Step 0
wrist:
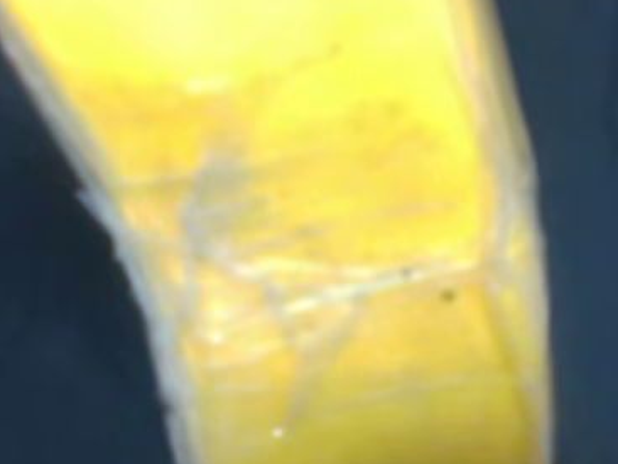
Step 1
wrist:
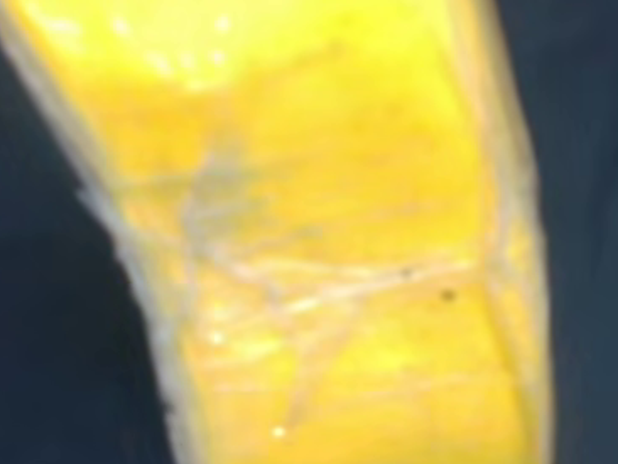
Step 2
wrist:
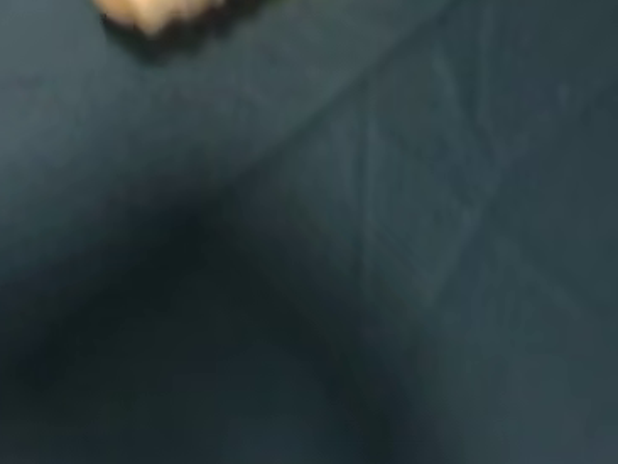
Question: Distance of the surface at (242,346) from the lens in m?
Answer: Around 0.401 metres

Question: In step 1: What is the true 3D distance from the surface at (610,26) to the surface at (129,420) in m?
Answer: Around 0.192 metres

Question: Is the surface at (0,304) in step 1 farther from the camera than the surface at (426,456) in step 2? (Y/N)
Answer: N

